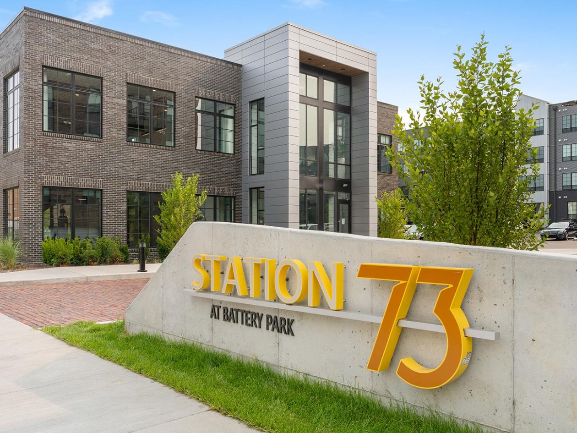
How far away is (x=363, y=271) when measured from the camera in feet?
16.5

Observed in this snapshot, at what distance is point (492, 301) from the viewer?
4.18 m

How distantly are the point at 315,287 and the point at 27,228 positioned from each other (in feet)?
55.2

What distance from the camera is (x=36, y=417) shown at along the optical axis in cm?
490

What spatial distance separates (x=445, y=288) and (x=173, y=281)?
4.46 m

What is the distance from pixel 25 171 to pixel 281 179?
10.3 metres

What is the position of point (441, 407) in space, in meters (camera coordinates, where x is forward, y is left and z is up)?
(4.46, -1.32, -1.65)

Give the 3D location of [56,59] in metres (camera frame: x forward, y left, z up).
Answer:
(19.93, 8.78, 5.95)

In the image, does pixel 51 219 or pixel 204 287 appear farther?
pixel 51 219

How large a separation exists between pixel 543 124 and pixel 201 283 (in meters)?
66.9

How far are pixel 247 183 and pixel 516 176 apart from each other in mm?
20251

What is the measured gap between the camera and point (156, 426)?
460 centimetres

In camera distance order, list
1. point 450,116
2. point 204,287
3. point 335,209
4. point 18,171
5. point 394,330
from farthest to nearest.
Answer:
point 335,209 → point 18,171 → point 204,287 → point 450,116 → point 394,330

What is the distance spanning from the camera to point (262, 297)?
6.26 meters

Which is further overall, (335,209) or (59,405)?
(335,209)

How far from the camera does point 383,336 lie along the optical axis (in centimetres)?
478

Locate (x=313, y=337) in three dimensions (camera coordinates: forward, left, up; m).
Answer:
(5.60, -0.27, -1.30)

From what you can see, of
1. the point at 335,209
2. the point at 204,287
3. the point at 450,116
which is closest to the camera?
the point at 450,116

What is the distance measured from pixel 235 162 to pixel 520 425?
22.2m

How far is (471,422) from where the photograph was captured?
425cm

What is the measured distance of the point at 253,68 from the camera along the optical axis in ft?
83.0

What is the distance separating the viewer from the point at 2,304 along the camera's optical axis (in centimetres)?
1161

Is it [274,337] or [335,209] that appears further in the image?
[335,209]
